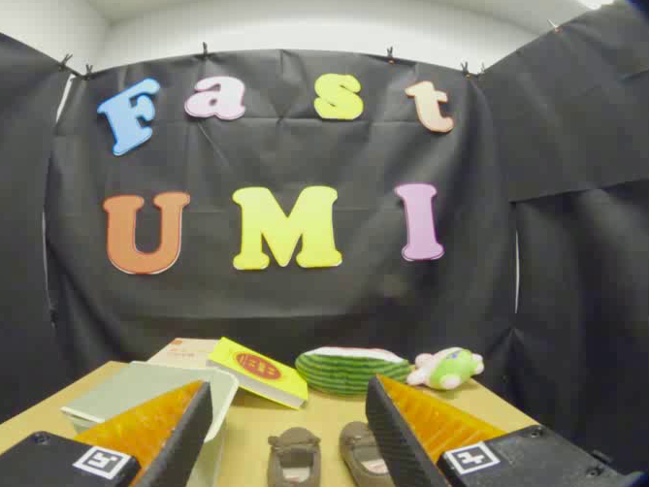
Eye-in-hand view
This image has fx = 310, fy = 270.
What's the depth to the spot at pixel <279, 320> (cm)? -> Around 105.3 cm
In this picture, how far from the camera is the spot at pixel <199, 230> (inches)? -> Around 41.8 in
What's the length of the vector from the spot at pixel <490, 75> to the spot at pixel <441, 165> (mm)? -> Around 759 mm
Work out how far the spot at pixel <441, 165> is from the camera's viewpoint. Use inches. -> Around 47.9 in
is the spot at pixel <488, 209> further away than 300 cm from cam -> Nope
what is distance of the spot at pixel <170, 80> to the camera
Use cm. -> Around 111.2 cm
